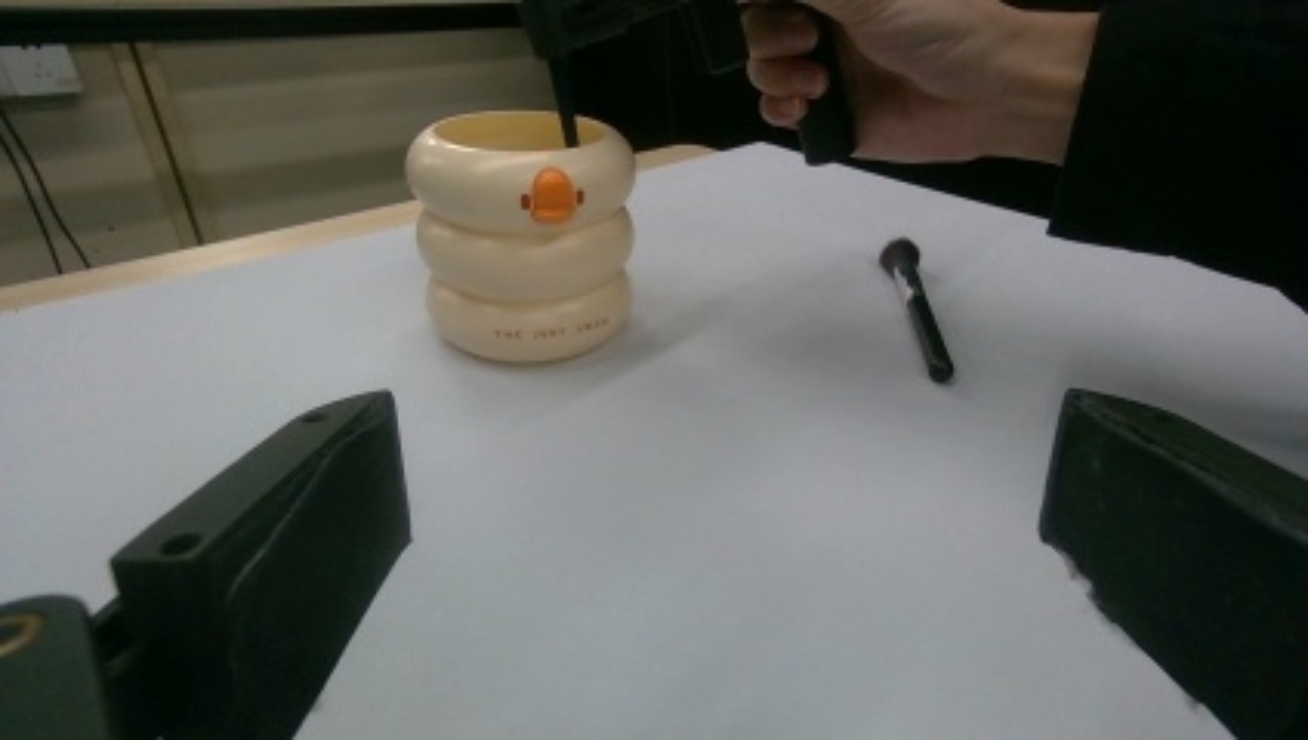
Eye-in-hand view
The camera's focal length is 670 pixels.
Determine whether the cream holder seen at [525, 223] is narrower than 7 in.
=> Yes.
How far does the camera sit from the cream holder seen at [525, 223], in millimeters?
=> 272
